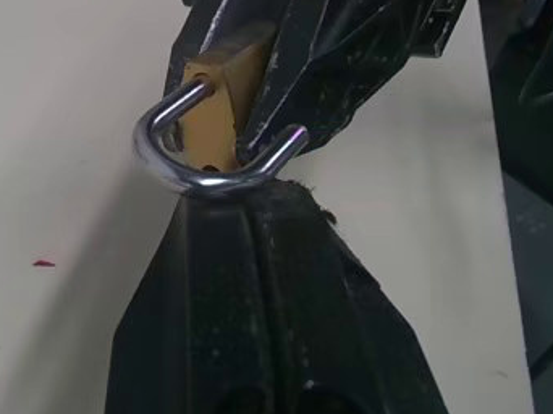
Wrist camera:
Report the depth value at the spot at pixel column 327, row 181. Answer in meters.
0.283 meters
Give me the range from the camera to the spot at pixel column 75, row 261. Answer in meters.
0.207 meters
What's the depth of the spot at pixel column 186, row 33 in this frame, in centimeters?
11.2 centimeters
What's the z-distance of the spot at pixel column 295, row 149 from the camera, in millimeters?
92 millimeters
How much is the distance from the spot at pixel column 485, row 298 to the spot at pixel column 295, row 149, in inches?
7.7 inches
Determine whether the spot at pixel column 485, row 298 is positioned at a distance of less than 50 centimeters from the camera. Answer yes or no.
yes
